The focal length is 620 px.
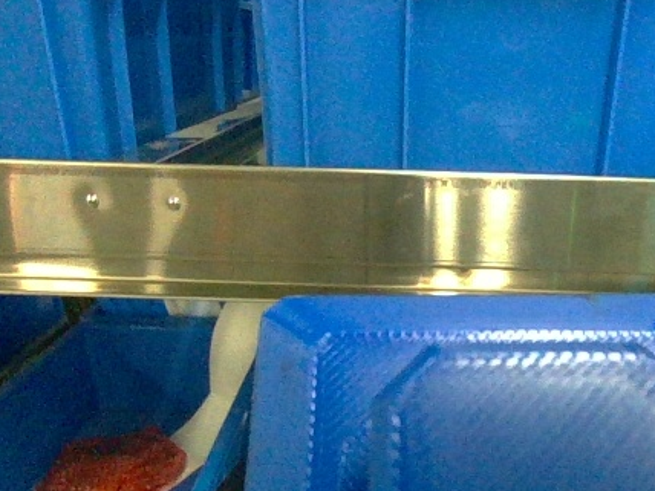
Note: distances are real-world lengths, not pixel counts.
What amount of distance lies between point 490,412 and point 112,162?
0.37 metres

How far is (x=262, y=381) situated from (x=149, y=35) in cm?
49.8

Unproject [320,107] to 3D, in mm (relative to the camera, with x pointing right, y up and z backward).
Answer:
(-3, 87, -406)

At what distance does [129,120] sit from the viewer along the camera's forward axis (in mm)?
476

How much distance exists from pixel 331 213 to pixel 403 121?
3.16 inches

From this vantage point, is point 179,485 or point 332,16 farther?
point 179,485

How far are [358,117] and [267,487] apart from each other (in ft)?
1.18

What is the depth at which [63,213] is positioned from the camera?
0.40 metres

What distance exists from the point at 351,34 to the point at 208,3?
0.31 meters

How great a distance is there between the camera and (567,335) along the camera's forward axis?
6.5cm

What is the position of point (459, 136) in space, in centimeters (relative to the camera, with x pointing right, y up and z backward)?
(8.6, 7.0, -40.1)

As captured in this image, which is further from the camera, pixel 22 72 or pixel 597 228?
pixel 22 72

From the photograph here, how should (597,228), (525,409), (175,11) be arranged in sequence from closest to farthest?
(525,409), (597,228), (175,11)

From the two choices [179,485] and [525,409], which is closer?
[525,409]

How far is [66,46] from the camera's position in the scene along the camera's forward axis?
42.8cm

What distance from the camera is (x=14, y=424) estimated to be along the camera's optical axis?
90.6cm

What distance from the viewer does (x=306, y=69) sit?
0.40 meters

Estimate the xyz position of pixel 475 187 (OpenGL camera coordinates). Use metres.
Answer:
(0.084, 0.033, -0.350)

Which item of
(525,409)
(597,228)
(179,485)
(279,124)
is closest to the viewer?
(525,409)

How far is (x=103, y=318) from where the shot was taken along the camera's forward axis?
1119 millimetres

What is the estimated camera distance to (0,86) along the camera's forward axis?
17.33 inches

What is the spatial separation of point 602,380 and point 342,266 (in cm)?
32.0

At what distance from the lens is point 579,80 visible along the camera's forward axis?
380 millimetres
